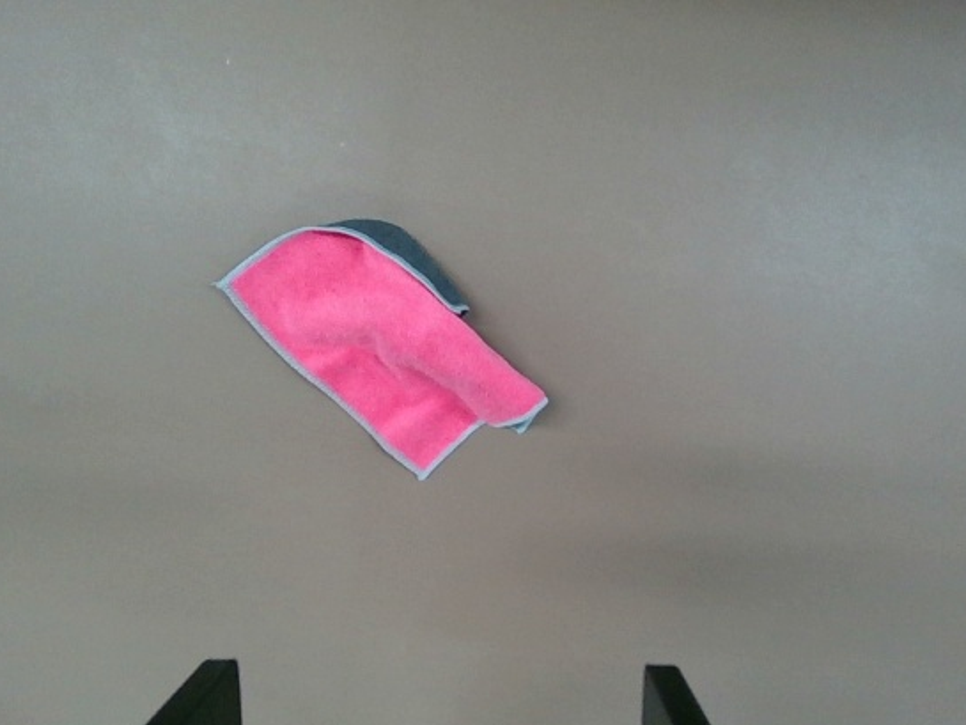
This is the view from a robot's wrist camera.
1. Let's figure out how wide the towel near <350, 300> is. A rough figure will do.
I'd say 14 cm.
